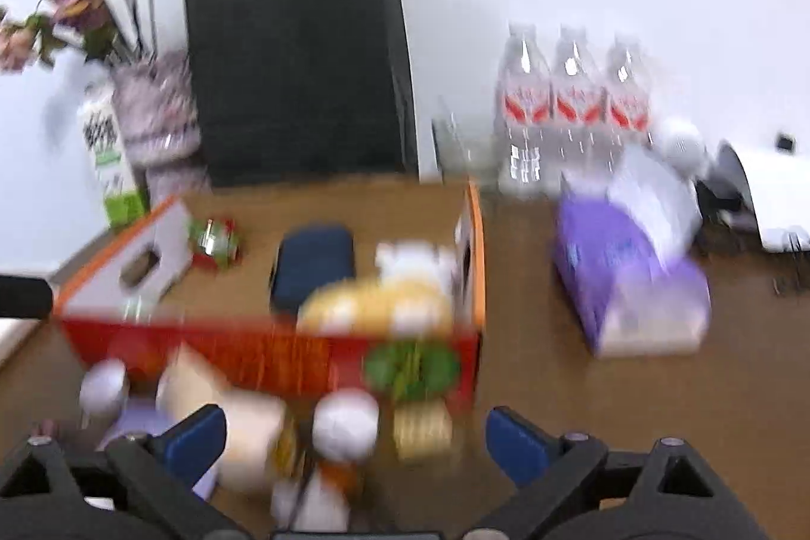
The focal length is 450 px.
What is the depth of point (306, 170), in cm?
48.8
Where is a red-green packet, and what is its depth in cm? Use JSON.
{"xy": [215, 243], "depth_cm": 43.2}
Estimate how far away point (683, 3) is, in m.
0.334
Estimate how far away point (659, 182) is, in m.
0.272
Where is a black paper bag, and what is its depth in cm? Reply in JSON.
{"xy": [297, 73], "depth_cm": 42.6}
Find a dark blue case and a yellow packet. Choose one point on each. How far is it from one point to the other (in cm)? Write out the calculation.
Dark blue case: at (312, 264), depth: about 37.0 cm
Yellow packet: at (423, 431), depth: about 24.3 cm
Difference across the image: about 12.9 cm
Depth difference = 37.0 - 24.3 = 12.7 cm
Straight-line distance = sqrt(difference across the image^2 + depth difference^2) = sqrt(12.9^2 + 12.7^2) = 18.1 cm
